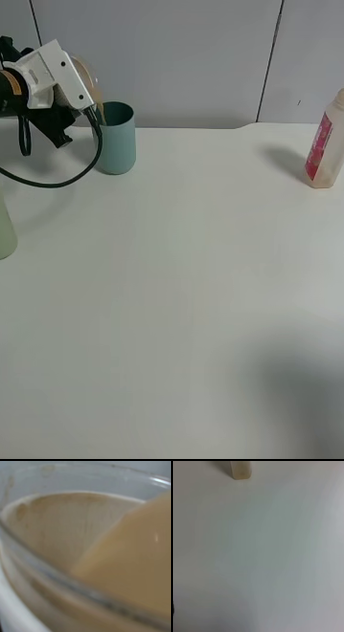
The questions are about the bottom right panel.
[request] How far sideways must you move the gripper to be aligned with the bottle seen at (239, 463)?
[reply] Left 3.7 centimetres.
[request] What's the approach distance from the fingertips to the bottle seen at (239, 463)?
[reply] Approximately 34.5 centimetres.
